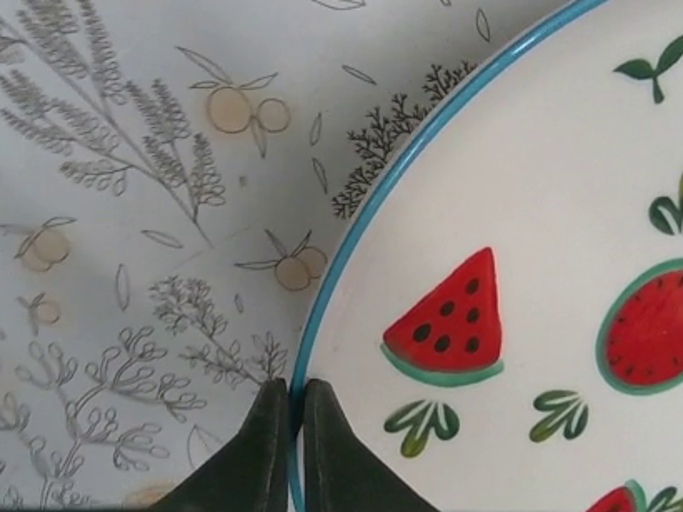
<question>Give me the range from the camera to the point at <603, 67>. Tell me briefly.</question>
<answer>The point at <603, 67> has a depth from the camera of 16.3cm.</answer>
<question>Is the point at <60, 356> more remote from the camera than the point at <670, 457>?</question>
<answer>no</answer>
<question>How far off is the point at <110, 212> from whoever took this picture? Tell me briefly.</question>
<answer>The depth of the point at <110, 212> is 17.0cm.</answer>
